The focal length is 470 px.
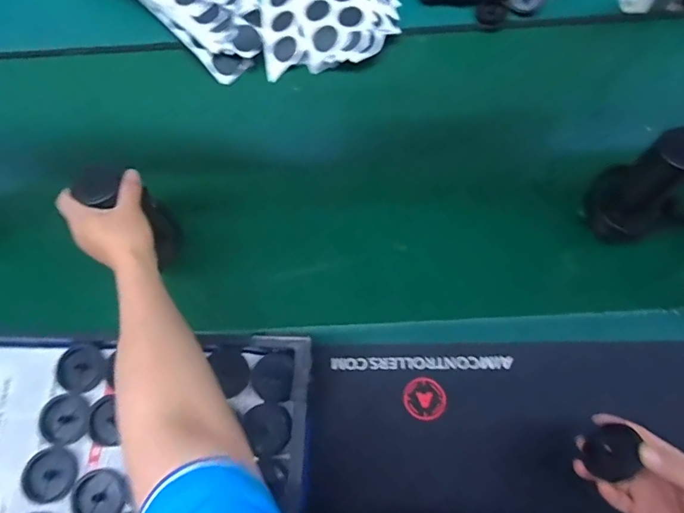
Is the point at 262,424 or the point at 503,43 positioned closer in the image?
the point at 262,424

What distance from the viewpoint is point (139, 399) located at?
1.089ft

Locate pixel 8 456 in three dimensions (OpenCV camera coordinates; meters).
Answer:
(-0.363, 0.217, 0.508)

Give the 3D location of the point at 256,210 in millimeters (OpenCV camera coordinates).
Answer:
(-140, -76, 762)

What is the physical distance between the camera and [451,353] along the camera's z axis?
572 millimetres

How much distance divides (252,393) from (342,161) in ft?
1.377

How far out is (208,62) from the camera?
30.26 inches

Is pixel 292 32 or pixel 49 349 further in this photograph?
pixel 292 32

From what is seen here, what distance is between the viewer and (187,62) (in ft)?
2.538

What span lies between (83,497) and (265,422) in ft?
0.643

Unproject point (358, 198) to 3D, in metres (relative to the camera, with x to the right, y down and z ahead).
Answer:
(0.029, -0.099, 0.794)

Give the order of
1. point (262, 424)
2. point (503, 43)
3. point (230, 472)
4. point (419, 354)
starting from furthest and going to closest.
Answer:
point (503, 43) > point (419, 354) > point (262, 424) > point (230, 472)

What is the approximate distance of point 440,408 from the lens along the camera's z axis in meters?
0.538

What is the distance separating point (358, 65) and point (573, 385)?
1.869 ft

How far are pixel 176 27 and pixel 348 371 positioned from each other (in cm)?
63.1

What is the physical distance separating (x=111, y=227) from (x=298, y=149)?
1.223 ft

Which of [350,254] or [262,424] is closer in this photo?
[262,424]

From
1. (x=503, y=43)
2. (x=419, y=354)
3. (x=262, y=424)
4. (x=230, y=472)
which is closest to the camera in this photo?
(x=230, y=472)

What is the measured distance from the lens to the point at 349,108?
0.768m

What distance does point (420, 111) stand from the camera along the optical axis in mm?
757

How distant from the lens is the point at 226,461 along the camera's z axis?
10.54 inches

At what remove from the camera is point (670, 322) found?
55.0 centimetres

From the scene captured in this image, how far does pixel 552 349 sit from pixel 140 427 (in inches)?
17.94
